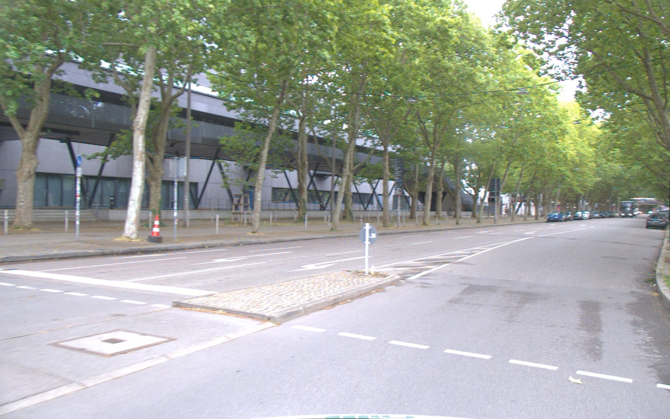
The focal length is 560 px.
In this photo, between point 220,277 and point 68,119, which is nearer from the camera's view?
point 220,277

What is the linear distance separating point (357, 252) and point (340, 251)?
83cm

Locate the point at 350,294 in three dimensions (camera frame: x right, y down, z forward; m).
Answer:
(0.16, 1.40, 9.38)

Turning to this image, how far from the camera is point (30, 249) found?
57.4 ft

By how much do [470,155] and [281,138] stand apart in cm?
1937

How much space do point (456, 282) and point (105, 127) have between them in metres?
29.4

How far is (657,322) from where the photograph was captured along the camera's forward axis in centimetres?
815

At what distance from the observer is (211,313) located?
25.3ft

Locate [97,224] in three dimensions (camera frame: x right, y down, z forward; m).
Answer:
(-14.14, 1.03, 32.78)

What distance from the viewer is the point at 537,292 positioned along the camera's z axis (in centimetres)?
1067

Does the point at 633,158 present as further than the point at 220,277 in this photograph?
Yes

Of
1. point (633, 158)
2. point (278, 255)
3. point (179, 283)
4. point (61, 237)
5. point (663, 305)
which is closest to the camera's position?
point (663, 305)

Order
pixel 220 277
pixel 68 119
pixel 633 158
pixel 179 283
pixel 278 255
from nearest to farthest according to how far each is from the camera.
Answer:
pixel 179 283
pixel 220 277
pixel 278 255
pixel 68 119
pixel 633 158

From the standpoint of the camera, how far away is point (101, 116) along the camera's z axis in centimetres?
3451

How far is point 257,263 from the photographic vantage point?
14680 millimetres

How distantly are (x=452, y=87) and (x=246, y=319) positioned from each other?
3238 centimetres

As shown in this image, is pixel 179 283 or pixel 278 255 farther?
pixel 278 255

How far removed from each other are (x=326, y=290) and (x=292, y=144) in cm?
3410

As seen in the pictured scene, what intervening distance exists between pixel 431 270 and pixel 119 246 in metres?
11.2

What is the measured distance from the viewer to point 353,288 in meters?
9.75

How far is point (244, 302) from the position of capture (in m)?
8.07

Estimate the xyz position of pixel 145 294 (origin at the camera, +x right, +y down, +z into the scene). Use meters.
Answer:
(-3.24, 1.40, 9.36)

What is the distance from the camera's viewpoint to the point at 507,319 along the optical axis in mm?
8064
